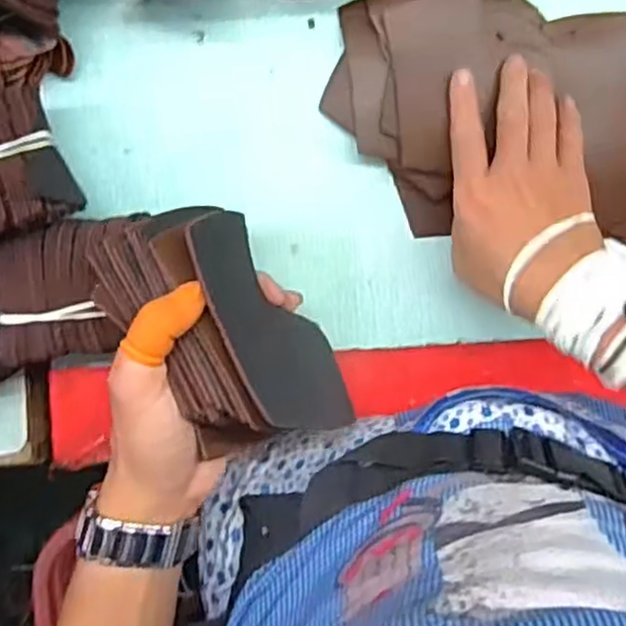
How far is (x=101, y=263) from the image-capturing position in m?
0.368

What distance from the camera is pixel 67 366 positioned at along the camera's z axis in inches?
19.03

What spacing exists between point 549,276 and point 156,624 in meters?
0.256

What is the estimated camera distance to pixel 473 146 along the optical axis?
1.322ft

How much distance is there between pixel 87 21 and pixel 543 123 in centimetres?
29.5

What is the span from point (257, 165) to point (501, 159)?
157 millimetres

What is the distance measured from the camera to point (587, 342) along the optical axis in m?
0.362

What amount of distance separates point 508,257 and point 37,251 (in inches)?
10.53

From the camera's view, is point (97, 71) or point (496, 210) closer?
point (496, 210)

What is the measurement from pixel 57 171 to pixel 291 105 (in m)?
0.147

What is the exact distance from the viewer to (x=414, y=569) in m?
0.323

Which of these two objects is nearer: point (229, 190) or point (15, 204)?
point (15, 204)

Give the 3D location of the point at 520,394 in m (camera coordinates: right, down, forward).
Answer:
(0.117, 0.040, 0.408)

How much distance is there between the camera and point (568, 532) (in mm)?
320

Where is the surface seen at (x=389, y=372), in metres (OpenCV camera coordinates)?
(0.052, 0.033, 0.490)

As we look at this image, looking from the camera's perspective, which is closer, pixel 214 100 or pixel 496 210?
pixel 496 210

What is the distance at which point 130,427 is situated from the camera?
0.352m

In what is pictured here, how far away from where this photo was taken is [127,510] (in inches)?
14.35

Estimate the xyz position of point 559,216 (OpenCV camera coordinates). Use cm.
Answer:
(13.8, -5.6, 38.3)

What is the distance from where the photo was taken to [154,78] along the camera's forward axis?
437 mm

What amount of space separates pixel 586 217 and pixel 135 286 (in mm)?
246
